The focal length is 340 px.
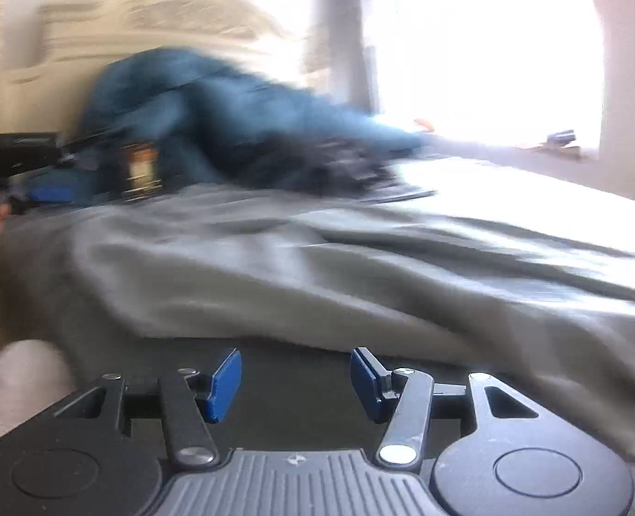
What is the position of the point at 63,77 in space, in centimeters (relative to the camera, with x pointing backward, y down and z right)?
(-80.0, -61.4, -82.4)

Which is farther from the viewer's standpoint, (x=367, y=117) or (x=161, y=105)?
(x=367, y=117)

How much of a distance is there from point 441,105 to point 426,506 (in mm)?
2899

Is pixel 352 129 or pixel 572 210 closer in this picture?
pixel 572 210

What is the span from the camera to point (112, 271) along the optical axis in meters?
0.350

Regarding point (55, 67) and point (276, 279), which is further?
point (55, 67)

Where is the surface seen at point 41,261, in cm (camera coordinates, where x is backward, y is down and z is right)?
(-42.4, 0.0, -43.5)

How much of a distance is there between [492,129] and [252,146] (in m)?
2.290

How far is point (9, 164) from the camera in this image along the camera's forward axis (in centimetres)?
21.7

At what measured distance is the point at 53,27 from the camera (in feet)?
2.283

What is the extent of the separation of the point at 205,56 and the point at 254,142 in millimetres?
519

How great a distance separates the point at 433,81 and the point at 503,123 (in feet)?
2.116

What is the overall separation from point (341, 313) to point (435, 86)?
273.3 centimetres

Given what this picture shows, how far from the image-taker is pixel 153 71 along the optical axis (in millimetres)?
905

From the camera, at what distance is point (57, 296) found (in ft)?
1.197

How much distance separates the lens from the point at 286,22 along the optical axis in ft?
5.177

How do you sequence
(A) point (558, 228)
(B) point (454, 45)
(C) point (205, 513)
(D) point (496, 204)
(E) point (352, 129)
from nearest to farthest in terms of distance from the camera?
(C) point (205, 513) < (A) point (558, 228) < (D) point (496, 204) < (E) point (352, 129) < (B) point (454, 45)

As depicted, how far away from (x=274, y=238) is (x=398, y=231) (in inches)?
7.28

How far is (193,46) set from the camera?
46.70 inches

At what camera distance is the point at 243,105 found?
0.909 metres

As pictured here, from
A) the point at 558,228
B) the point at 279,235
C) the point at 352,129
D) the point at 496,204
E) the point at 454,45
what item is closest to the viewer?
the point at 279,235

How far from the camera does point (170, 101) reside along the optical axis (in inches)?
32.10

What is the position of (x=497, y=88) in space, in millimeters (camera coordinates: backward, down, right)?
(-2263, -1354, 1443)
